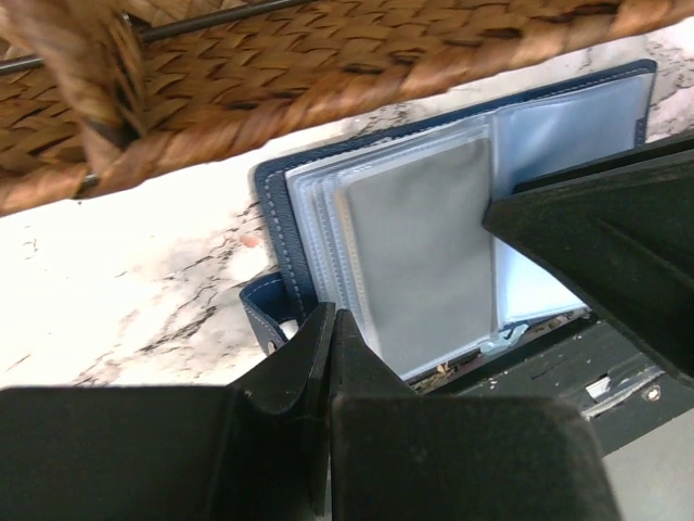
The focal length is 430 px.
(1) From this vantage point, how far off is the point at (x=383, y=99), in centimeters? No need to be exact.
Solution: Roughly 6 centimeters
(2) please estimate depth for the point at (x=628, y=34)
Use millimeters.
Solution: Roughly 69 millimeters
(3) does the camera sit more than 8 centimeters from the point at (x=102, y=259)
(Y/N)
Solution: Y
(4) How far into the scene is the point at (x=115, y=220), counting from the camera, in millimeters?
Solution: Roughly 129 millimeters
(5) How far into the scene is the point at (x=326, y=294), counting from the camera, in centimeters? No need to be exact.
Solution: Roughly 16 centimeters
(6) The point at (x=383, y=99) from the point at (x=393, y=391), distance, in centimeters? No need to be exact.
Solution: Roughly 5 centimeters
